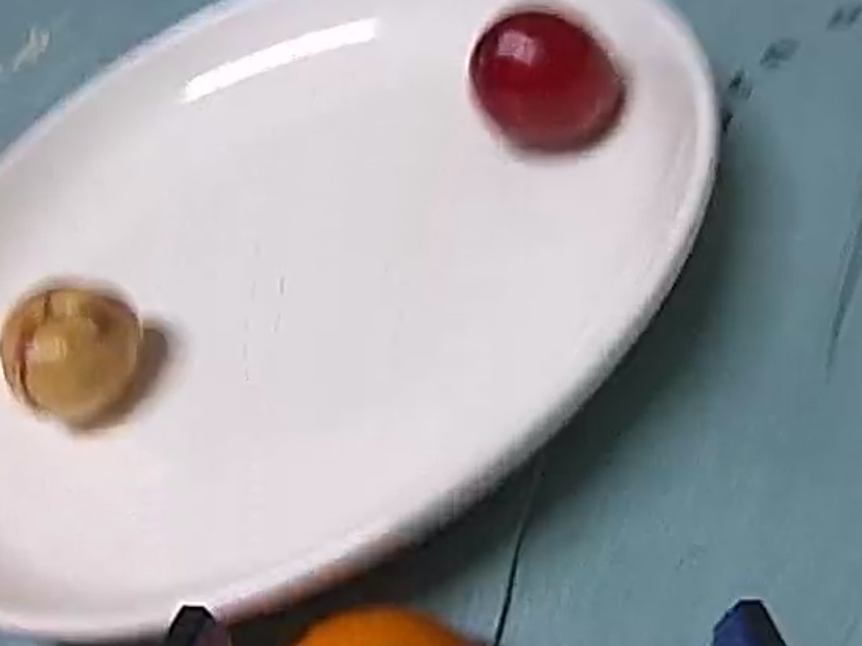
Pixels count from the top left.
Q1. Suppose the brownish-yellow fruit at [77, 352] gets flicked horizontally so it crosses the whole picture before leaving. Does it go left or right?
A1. Right

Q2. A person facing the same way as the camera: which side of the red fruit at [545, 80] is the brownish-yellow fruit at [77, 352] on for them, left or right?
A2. Left

